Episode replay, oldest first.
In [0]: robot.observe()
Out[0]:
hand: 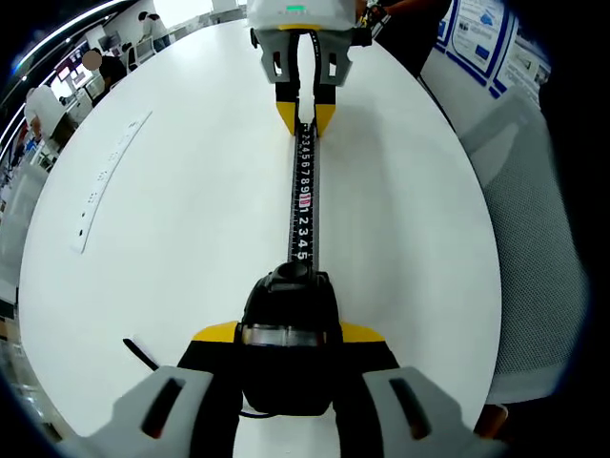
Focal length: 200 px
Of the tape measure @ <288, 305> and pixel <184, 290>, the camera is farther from pixel <184, 290>.
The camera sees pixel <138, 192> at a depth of 7.8 inches.
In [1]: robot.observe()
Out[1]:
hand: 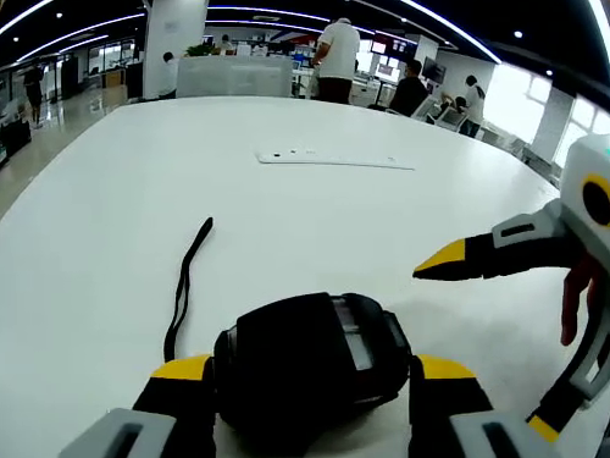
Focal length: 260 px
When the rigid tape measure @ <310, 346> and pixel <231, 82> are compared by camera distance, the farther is pixel <231, 82>.
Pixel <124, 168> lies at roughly 12.4 inches from the camera.
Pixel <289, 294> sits 7.5 inches from the camera.
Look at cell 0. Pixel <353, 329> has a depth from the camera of 3.5 inches.
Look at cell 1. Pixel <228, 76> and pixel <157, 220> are 32.1 inches apart.
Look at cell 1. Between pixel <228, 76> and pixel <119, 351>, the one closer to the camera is pixel <119, 351>.
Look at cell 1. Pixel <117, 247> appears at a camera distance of 7.7 inches.
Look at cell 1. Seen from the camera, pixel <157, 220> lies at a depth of 9.2 inches.
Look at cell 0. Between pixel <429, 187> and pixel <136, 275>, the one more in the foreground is pixel <136, 275>.
